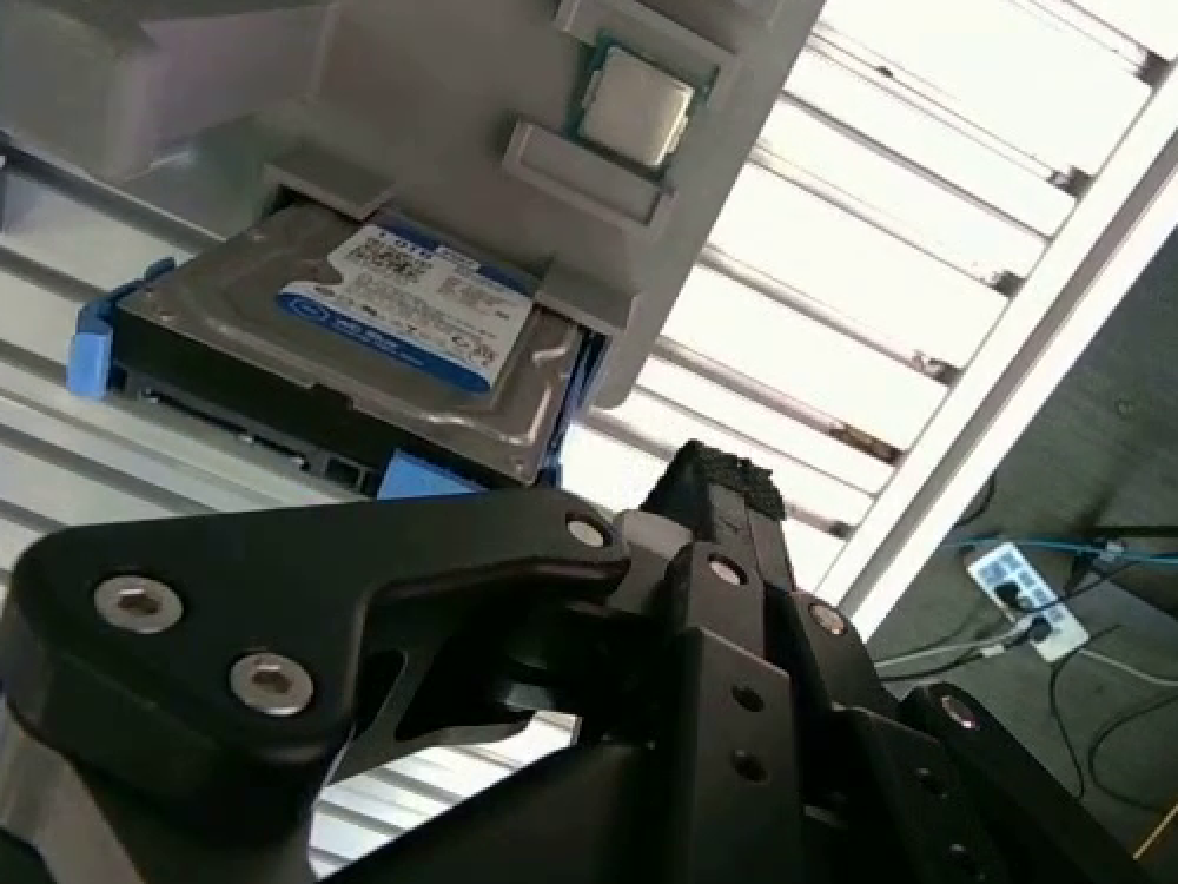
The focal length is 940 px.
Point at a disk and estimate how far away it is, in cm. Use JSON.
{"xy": [413, 314], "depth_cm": 26.7}
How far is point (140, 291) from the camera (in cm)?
21.4
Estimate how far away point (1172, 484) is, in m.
1.300
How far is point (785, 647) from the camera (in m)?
0.122
